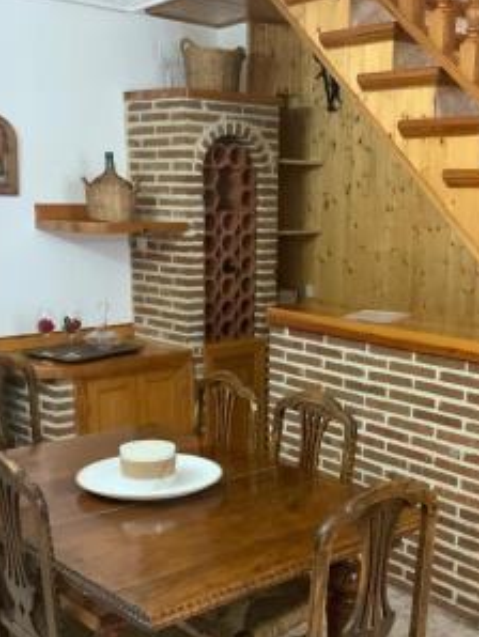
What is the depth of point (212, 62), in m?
4.60
